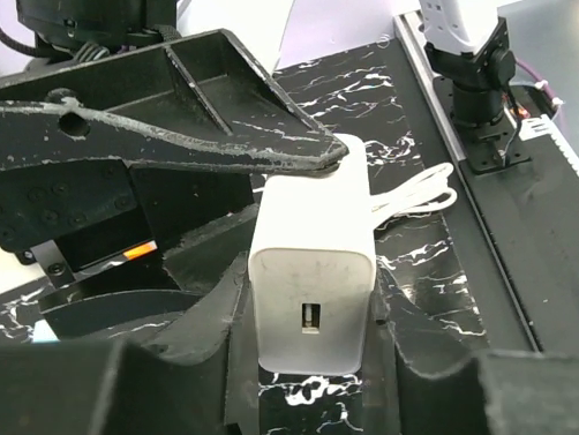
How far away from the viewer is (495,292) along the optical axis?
17.51 inches

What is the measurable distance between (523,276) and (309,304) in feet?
1.316

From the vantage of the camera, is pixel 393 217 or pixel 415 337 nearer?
pixel 415 337

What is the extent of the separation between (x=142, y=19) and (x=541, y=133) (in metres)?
0.503

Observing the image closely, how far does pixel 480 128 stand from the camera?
0.561 m

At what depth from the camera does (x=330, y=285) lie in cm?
11.3

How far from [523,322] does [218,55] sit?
0.388 meters

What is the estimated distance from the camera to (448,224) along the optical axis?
0.511m

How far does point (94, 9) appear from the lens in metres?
0.210

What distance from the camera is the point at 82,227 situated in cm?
18.1

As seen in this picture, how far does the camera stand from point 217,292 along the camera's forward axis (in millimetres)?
113

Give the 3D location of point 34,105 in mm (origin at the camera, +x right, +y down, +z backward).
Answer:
(-75, -33, -137)

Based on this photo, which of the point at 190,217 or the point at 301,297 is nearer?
the point at 301,297

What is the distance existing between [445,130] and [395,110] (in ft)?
0.300

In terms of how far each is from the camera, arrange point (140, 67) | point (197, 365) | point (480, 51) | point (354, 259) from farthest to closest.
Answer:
1. point (480, 51)
2. point (140, 67)
3. point (354, 259)
4. point (197, 365)

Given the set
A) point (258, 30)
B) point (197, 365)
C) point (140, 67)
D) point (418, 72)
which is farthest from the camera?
point (418, 72)

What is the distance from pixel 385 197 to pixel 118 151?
1.397 ft

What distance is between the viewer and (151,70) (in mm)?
162

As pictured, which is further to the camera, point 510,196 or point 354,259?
point 510,196

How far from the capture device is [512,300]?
0.434 meters

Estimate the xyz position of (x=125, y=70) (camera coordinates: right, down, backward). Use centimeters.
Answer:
(-5.6, -5.1, -15.8)

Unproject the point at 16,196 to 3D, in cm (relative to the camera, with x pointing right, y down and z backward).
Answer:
(-9.6, -0.7, -16.5)

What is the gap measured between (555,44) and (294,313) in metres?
0.716
